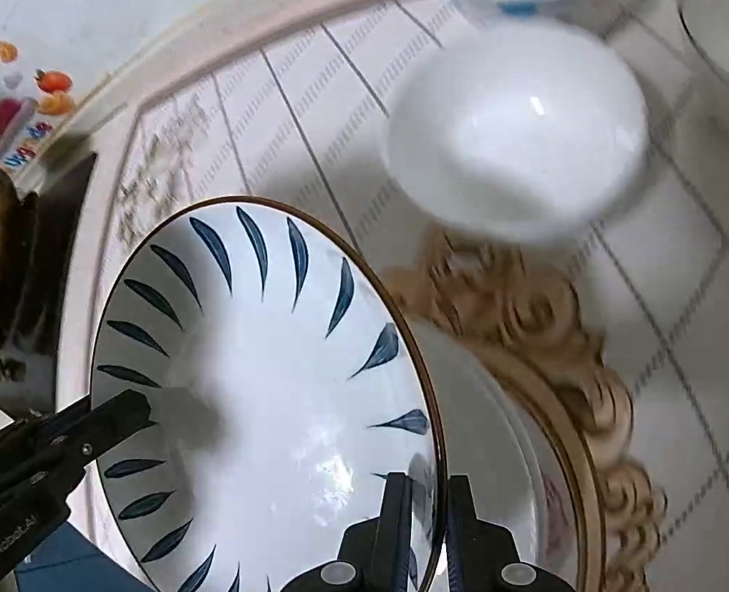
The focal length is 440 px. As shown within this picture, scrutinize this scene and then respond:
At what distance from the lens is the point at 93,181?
524 mm

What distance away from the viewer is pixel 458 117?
0.780 ft

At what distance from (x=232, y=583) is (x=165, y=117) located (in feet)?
1.534

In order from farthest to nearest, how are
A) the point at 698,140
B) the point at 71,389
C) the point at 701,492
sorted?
the point at 71,389 → the point at 698,140 → the point at 701,492

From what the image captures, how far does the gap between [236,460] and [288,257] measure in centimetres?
8.8

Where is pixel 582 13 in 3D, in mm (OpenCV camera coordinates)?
(131, -195, 222)

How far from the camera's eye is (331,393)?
15.2 centimetres

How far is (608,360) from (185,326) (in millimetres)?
195

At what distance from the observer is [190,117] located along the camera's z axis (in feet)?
1.338

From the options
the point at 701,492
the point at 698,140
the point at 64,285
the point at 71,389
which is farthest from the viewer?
the point at 64,285

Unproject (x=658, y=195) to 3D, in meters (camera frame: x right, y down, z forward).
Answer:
(0.144, -0.057, 0.184)

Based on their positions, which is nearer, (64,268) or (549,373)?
(549,373)

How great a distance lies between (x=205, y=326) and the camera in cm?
18.2

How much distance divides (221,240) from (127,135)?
18.13 inches

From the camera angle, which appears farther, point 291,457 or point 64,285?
point 64,285

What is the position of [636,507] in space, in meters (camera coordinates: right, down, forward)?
(0.127, 0.096, 0.161)

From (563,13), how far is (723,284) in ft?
0.521

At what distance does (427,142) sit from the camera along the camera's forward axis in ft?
0.729

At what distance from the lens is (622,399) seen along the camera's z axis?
17.7cm

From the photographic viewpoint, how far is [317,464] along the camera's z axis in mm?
154

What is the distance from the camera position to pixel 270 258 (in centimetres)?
15.7

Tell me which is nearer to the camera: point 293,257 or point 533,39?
point 293,257

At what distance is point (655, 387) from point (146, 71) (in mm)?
614
